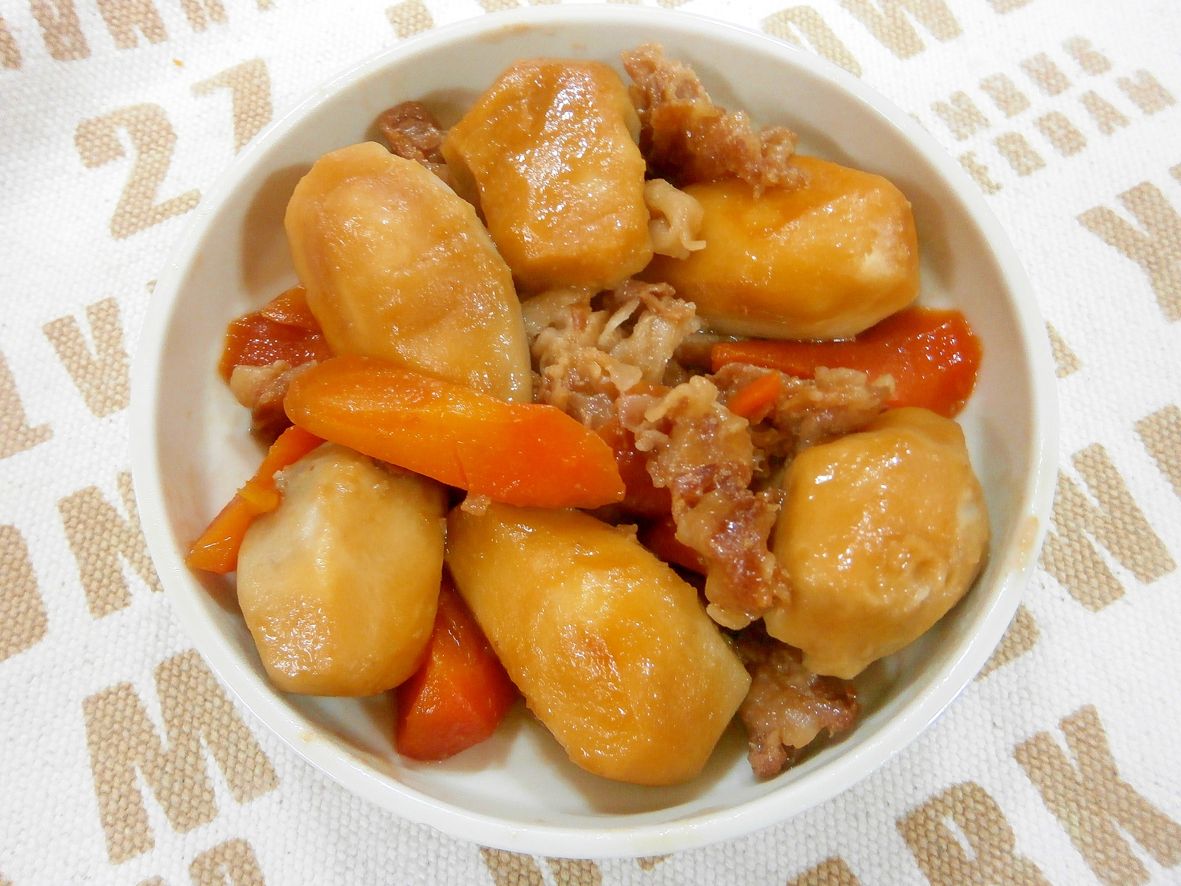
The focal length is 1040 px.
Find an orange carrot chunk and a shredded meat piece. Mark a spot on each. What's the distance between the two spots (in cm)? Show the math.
Orange carrot chunk: at (456, 435), depth ≈ 16.9 cm
Shredded meat piece: at (711, 494), depth ≈ 16.6 cm
Difference across the image ≈ 4.2 cm
Depth difference = 16.9 − 16.6 = 0.3 cm
Total distance = √(difference across the image² + depth difference²) = √(4.2² + 0.3²) = 4.2 cm
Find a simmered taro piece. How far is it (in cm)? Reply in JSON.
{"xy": [599, 639], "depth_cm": 16.3}
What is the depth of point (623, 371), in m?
0.177
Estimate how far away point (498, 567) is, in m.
0.173
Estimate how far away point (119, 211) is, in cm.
24.7
